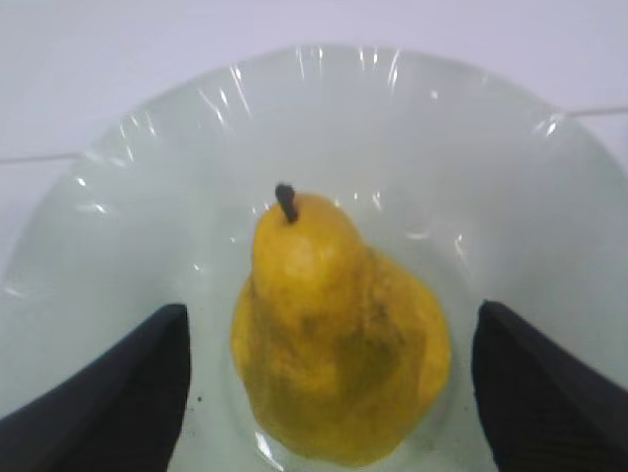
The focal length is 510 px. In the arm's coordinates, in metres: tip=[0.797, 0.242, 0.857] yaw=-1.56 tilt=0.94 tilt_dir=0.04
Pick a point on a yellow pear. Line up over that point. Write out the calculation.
Yellow pear: at (340, 340)
Going straight down, the gripper lands at: (333, 364)
Offset right in the picture ≈ 0.002 m
Offset up in the picture ≈ 0.005 m
Picture right, in the arm's axes = (cos(yaw), sin(yaw)) = (cos(-1.56), sin(-1.56)) = (0.011, -1.000)
Picture up, in the arm's axes = (-sin(yaw), cos(yaw)) = (1.000, 0.011)
Move = offset right × picture right + offset up × picture up = 0.002 × (0.011, -1.000) + 0.005 × (1.000, 0.011) = (0.005, -0.002) m
Goal = tip + move = (0.797, 0.242) + (0.005, -0.002) = (0.802, 0.240) m
Distance to move = √(0.005² + (-0.002)²) = 0.005 m
Lined up already (within 0.02 m)? 0.005 < 0.02, so yes
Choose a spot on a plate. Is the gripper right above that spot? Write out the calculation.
Plate: at (461, 174)
Going straight down, the gripper lands at: (333, 364)
Offset right in the picture ≈ 0.052 m
Offset up in the picture ≈ 0.085 m
Picture right, in the arm's axes = (cos(yaw), sin(yaw)) = (cos(-1.56), sin(-1.56)) = (0.011, -1.000)
Picture up, in the arm's axes = (-sin(yaw), cos(yaw)) = (1.000, 0.011)
Move = offset right × picture right + offset up × picture up = 0.052 × (0.011, -1.000) + 0.085 × (1.000, 0.011) = (0.086, -0.051) m
Goal = tip + move = (0.797, 0.242) + (0.086, -0.051) = (0.883, 0.191) m
Distance to move = √(0.086² + (-0.051)²) = 0.100 m
Lined up (within 0.02 m)? 0.100 ≥ 0.02, so no
